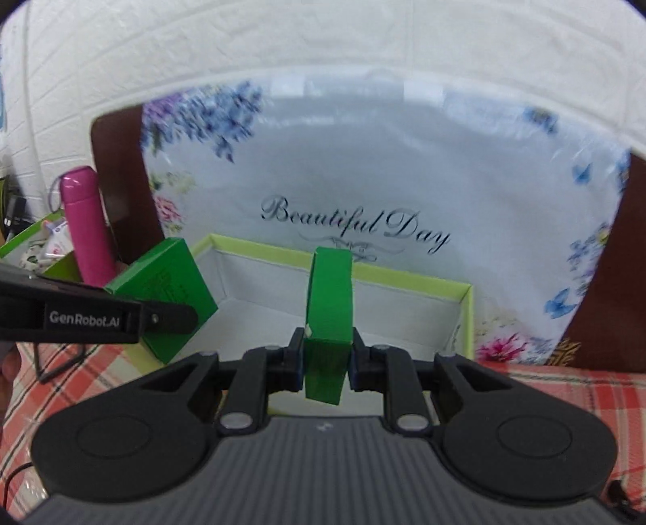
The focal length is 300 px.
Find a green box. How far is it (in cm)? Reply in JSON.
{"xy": [328, 318], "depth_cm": 11.2}
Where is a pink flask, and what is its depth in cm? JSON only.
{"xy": [79, 185], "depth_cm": 29.8}
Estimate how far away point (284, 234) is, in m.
0.289
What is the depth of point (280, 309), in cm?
34.1
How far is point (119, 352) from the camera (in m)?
0.282
